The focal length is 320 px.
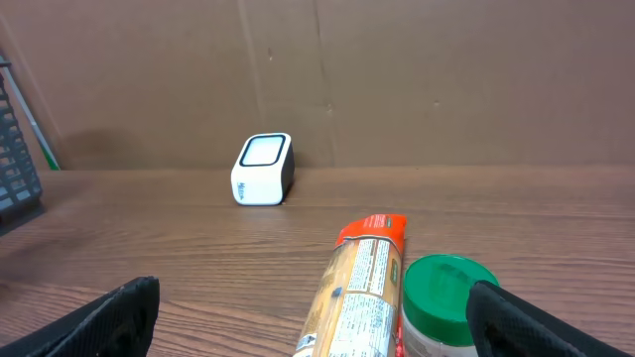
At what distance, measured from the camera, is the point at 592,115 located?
0.493 m

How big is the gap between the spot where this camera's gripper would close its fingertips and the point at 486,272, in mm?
190

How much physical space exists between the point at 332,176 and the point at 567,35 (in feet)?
1.376

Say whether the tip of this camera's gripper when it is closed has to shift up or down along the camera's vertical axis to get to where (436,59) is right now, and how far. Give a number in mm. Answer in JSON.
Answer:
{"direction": "up", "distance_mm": 228}

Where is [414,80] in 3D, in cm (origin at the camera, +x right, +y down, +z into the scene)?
(17.0, -16.5, 54.8)

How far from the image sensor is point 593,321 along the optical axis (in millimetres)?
277

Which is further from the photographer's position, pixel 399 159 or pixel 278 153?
pixel 399 159

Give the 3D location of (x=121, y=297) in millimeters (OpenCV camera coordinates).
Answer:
(-47, 29, 78)

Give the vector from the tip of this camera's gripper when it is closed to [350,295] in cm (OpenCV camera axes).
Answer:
(3.2, 6.9, 18.9)

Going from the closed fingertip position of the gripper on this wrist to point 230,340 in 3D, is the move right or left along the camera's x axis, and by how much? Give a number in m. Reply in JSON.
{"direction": "left", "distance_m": 0.081}

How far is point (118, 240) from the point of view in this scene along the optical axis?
1.660 ft

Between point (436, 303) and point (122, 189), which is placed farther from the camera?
point (122, 189)

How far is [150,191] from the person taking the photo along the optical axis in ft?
2.200

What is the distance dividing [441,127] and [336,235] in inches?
11.20

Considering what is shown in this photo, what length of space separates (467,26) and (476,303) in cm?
51.9

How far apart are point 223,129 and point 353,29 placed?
13.53 inches

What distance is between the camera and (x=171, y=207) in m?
0.589

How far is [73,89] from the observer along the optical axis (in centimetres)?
79.0

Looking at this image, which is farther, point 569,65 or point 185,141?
point 185,141

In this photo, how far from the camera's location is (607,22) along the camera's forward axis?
443 mm

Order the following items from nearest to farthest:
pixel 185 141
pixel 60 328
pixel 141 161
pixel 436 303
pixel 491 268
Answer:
pixel 60 328
pixel 436 303
pixel 491 268
pixel 185 141
pixel 141 161

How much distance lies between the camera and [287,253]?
421mm

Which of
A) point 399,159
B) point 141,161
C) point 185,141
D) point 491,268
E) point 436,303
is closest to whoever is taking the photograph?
point 436,303

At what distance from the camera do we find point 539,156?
540mm

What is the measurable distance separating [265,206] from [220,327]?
0.801ft

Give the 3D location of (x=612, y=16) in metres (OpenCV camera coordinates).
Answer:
(0.408, -0.220, 0.439)

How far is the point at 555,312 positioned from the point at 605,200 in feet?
0.803
